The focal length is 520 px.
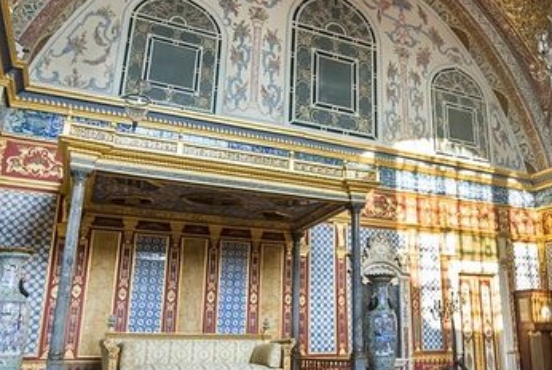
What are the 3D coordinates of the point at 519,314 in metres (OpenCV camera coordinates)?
(5.30, 2.82, 11.11)

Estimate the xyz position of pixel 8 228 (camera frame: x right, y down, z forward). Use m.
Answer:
(-3.87, 0.64, 7.89)

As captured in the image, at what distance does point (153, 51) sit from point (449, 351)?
8029mm

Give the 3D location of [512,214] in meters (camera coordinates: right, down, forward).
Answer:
(5.50, 0.68, 11.85)

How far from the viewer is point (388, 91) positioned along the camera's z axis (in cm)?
1115

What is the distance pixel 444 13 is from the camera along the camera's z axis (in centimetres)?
1217

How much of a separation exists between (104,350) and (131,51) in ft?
16.3

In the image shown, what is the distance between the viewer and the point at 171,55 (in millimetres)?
9489

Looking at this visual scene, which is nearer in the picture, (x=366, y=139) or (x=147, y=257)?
(x=147, y=257)

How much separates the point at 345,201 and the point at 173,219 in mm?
2903

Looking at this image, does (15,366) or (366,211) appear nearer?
(15,366)

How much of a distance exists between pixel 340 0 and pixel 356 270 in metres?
6.38

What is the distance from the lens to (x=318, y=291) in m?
9.44

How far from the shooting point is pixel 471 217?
37.0ft

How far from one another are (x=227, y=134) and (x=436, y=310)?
538 cm

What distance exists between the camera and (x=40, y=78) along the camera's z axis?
28.3 ft

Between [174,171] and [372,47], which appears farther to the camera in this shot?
[372,47]

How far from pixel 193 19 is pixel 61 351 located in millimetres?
6245

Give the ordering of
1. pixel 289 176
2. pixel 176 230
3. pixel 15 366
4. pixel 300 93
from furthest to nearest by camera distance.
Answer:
pixel 300 93 → pixel 176 230 → pixel 289 176 → pixel 15 366

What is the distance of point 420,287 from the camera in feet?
33.8

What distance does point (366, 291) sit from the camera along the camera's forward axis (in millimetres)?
9647

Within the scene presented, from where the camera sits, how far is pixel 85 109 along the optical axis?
8.74 m

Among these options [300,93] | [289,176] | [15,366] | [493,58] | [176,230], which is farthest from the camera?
[493,58]
